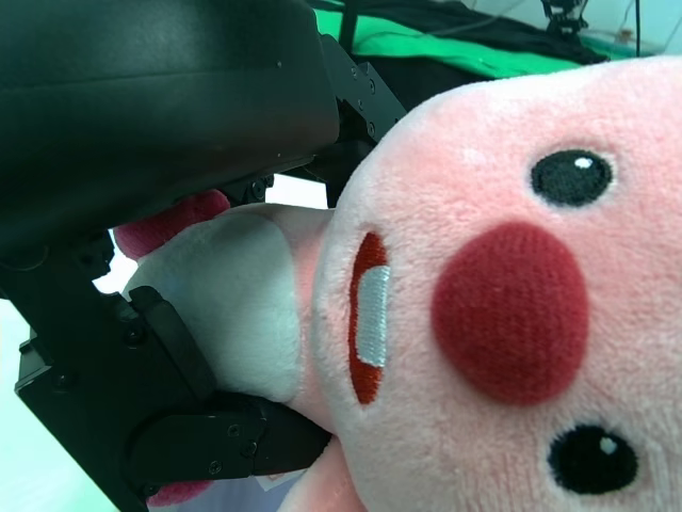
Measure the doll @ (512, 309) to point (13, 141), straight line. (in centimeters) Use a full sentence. The segment joining the doll @ (512, 309) and point (13, 141) has a length of 6.6 cm.
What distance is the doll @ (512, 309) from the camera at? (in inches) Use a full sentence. In camera coordinates, the doll @ (512, 309) has a depth of 2.2 in.
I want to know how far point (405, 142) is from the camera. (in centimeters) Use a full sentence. Point (405, 142) sits 7.2 cm from the camera.
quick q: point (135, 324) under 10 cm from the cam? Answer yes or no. Yes
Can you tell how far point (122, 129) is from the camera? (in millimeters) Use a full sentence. The depth of point (122, 129) is 57 mm.
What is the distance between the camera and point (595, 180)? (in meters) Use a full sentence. The range from the camera to point (595, 180) is 0.058 m.
